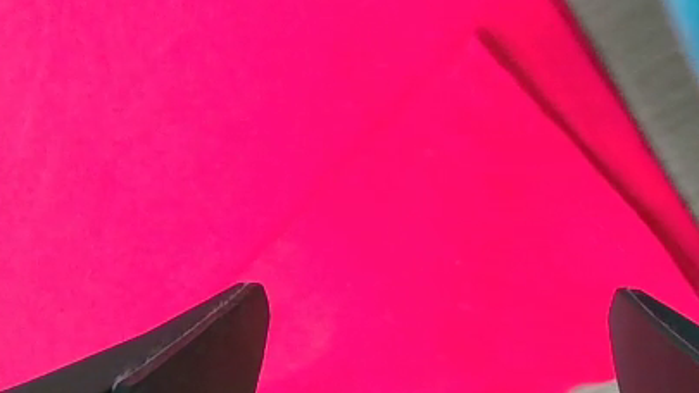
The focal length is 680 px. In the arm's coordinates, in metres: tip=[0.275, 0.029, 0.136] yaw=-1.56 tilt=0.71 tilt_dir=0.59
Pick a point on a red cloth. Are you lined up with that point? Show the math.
Red cloth: pixel (261, 43)
Spot straight below the gripper: (573, 181)
Error right in the image ≈ -0.140 m
Error up in the image ≈ 0.046 m
Image right, in the arm's axes = (cos(yaw), sin(yaw)) = (cos(-1.56), sin(-1.56)) = (0.011, -1.000)
Image up, in the arm's axes = (-sin(yaw), cos(yaw)) = (1.000, 0.011)
Move = error right × image right + error up × image up = -0.140 × (0.011, -1.000) + 0.046 × (1.000, 0.011) = (0.044, 0.141) m
Target = tip + move = (0.275, 0.029) + (0.044, 0.141) = (0.319, 0.170) m
Length of the move = √(0.044² + 0.141²) = 0.148 m
Lined up (within 0.02 m)? 0.148 ≥ 0.02, so no
